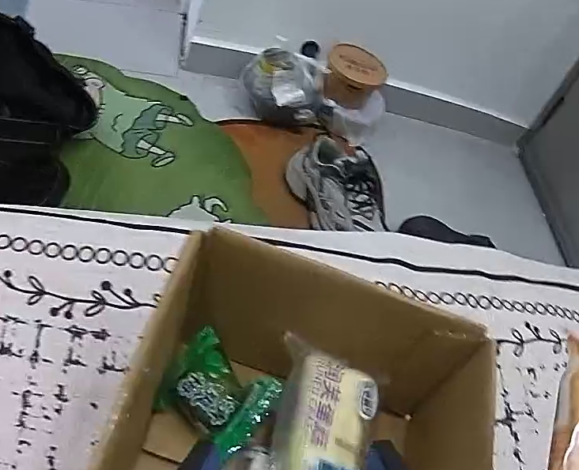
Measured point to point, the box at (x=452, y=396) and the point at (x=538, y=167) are 135.9 cm apart.
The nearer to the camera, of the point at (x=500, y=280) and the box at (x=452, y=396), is the box at (x=452, y=396).
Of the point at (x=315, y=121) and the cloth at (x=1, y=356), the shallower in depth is the cloth at (x=1, y=356).
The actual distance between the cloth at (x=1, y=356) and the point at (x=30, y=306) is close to 3.6 cm.
